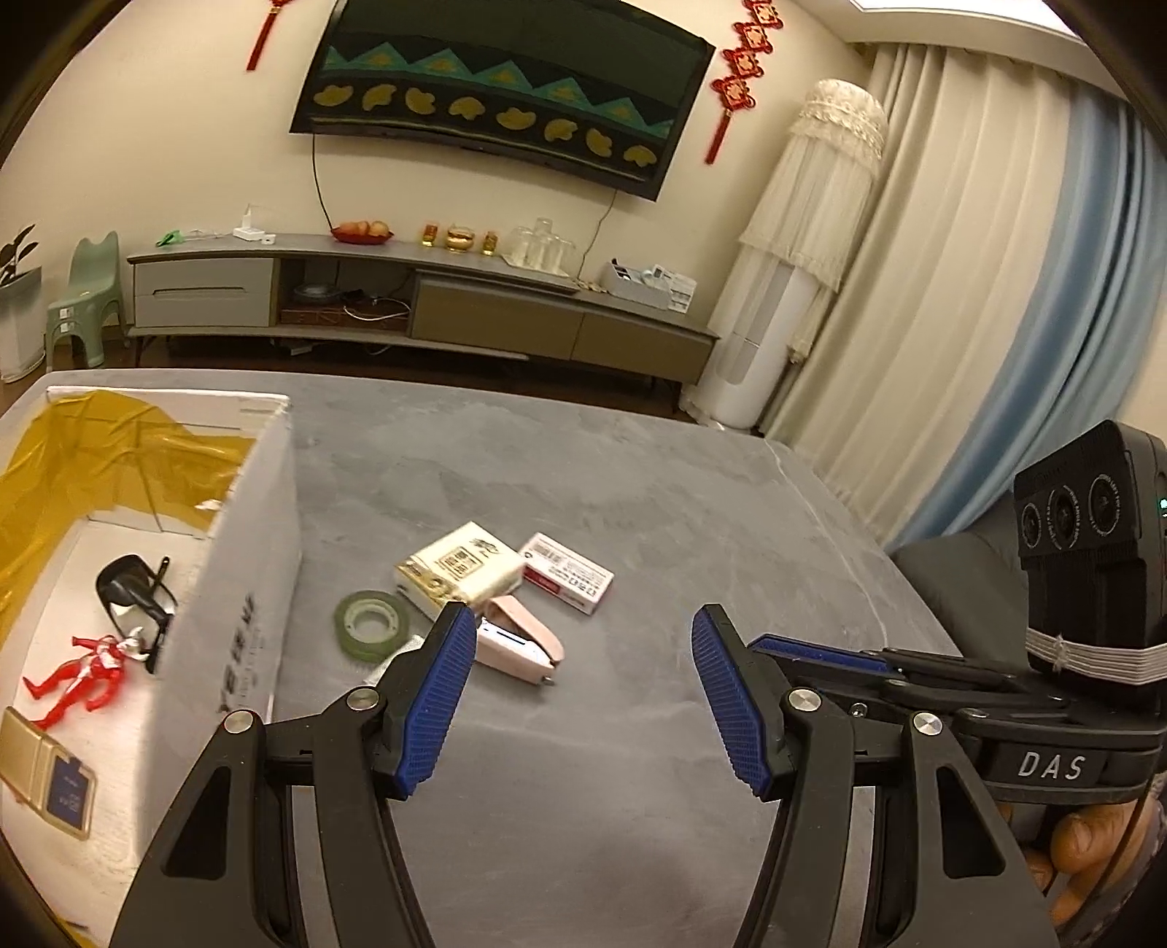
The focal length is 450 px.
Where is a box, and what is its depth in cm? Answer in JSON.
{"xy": [553, 567], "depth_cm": 32.2}
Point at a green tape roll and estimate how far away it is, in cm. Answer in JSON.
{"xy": [370, 604], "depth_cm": 25.5}
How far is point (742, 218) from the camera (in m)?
1.719
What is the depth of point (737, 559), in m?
0.431
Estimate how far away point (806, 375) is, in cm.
176.7
